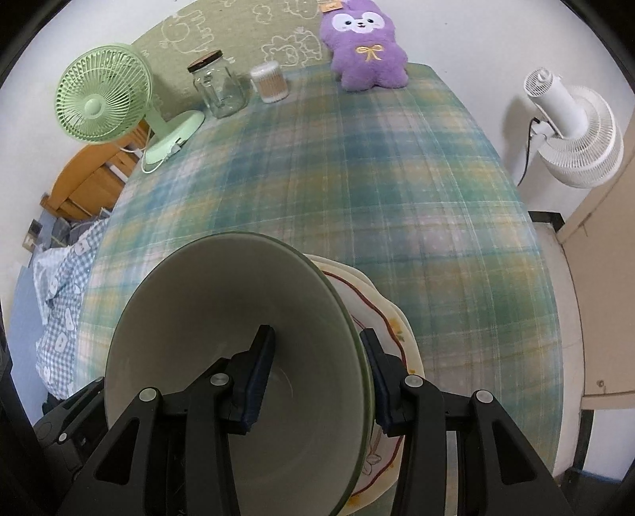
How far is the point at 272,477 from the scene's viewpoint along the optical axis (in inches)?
3.41

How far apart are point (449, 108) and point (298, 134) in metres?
0.238

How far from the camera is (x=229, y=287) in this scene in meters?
0.114

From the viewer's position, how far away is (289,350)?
114 millimetres

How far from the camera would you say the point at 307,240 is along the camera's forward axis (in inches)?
9.20

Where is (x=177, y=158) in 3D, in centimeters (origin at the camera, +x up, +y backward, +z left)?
(21.7, -37.7, 26.4)

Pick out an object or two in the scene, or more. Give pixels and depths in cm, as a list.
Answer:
- plate (393, 330): 13.6 cm

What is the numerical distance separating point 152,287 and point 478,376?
23.1 centimetres

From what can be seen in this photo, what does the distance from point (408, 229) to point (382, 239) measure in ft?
0.090

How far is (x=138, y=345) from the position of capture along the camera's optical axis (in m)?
0.102

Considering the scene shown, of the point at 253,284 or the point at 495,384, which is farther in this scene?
the point at 495,384

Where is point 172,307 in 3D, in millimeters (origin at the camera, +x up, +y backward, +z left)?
(-19, -114, 77)

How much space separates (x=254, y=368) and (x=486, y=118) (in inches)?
30.06

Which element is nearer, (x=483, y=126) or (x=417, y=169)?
(x=417, y=169)

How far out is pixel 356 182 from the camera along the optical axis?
0.816 ft

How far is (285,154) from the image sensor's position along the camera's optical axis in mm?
294

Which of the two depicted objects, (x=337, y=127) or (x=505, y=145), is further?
(x=505, y=145)

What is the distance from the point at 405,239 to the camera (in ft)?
0.690
